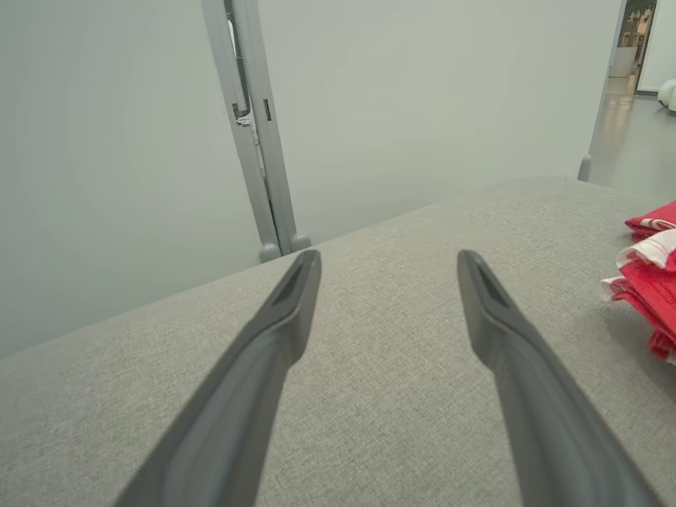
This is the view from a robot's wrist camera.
Of the two, pixel (675, 94) and pixel (63, 115), the farther is pixel (675, 94).
For pixel (411, 364) versus pixel (339, 327), the deeper object is pixel (339, 327).
In this image, the depth of pixel (167, 345) is roughly 288 millimetres.
distance from pixel (411, 364) to pixel (365, 265) is roughly 137 millimetres
